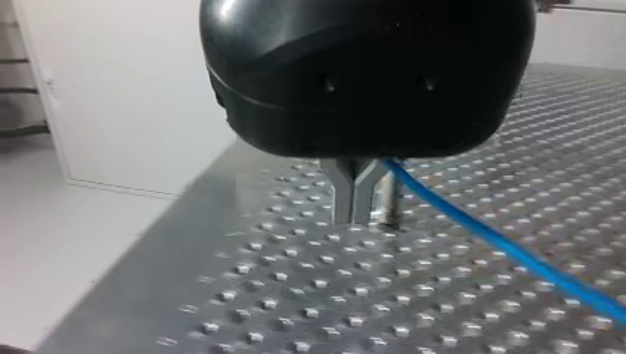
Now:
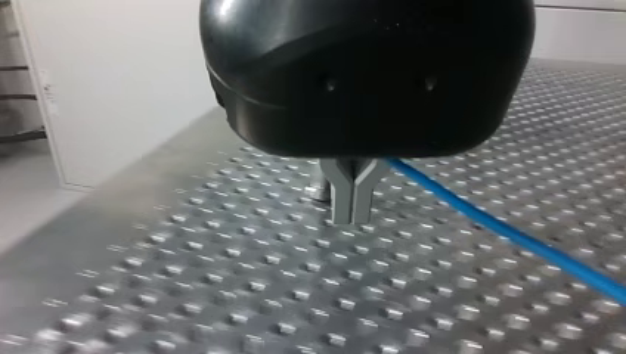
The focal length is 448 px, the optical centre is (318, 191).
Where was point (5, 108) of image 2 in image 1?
[4, 102]
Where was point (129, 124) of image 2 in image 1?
[134, 120]
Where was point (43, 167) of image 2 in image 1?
[47, 162]
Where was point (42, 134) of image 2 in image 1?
[44, 129]
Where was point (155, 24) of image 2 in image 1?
[161, 19]
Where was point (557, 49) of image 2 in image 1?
[566, 48]
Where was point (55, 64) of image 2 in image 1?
[58, 59]
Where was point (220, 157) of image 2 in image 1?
[270, 179]
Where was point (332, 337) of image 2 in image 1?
out of view
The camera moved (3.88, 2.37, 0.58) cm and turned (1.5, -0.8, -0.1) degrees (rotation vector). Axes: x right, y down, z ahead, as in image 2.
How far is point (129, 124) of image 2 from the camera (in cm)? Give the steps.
In image 1: (134, 120)
Lens distortion: small
Corrected for the turn = (134, 120) rotated by (-1.5, 0.8, 0.1) degrees = (142, 132)
Disparity in x = 142 - 129 = 13 px
Pixels from centre = 142 - 318 = -176 px
Depth = (focal length * move right - pixels from centre * move ahead) / disparity = (448 * 3.88 - (-176) * 0.58) / 13 = (1738.24 - (-102.08)) / 13 = 1840.32 / 13 = 141.6 cm
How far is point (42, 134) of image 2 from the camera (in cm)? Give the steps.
In image 1: (44, 129)
Lens distortion: small
Corrected for the turn = (44, 129) rotated by (-1.5, 0.8, 0.1) degrees = (53, 141)
Disparity in x = 53 - 42 = 11 px
Pixels from centre = 53 - 318 = -265 px
Depth = (focal length * move right - pixels from centre * move ahead) / disparity = (448 * 3.88 - (-265) * 0.58) / 11 = (1738.24 - (-153.7)) / 11 = 1891.94 / 11 = 172.0 cm
